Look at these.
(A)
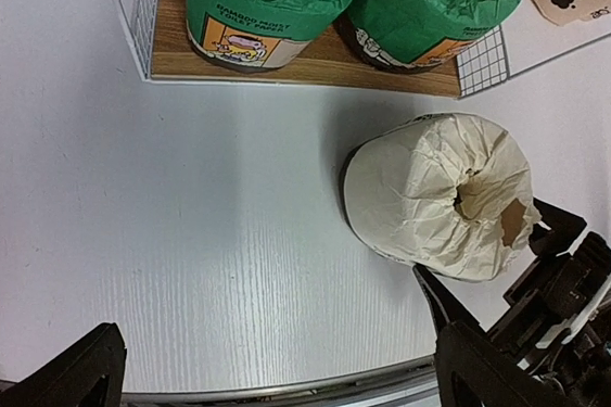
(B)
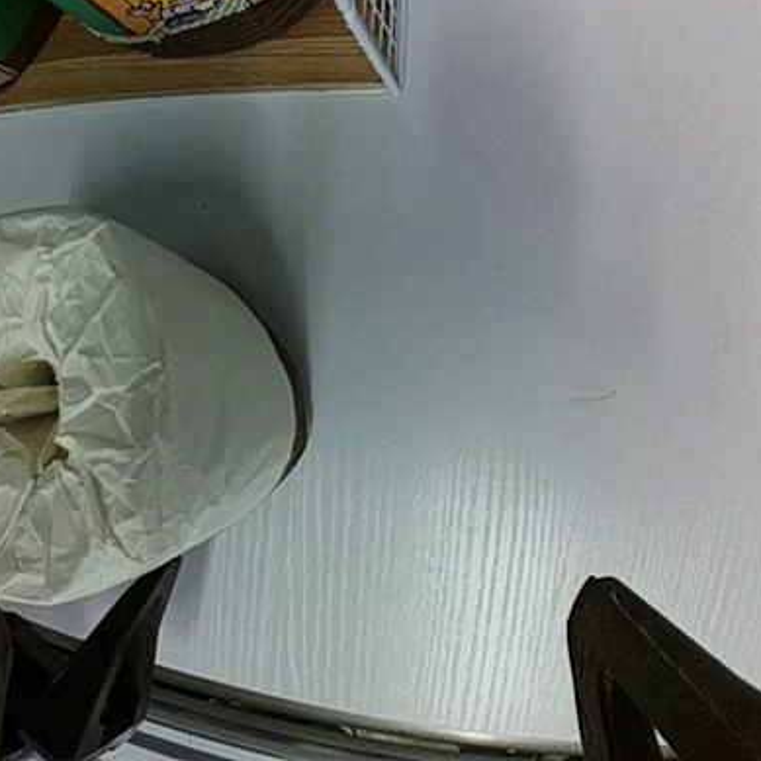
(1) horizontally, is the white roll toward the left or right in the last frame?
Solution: Left.
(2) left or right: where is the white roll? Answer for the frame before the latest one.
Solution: Right.
